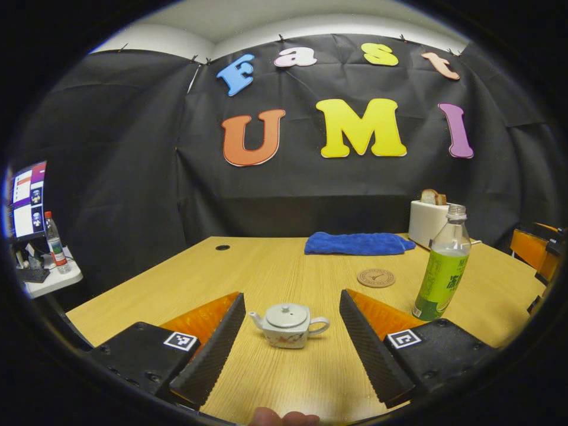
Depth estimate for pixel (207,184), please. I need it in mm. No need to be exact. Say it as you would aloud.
Eight hundred eight millimetres.
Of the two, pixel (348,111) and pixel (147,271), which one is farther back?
Pixel (348,111).
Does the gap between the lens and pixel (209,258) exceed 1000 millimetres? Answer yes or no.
No.
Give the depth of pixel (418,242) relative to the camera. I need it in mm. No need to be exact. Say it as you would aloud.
Four hundred eighty-nine millimetres.
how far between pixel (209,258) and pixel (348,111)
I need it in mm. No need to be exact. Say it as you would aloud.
Seven hundred seventy-six millimetres.
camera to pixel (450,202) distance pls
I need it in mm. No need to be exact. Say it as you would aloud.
Five hundred forty-two millimetres.
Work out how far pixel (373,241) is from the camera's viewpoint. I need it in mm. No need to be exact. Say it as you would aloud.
Five hundred thirty millimetres.
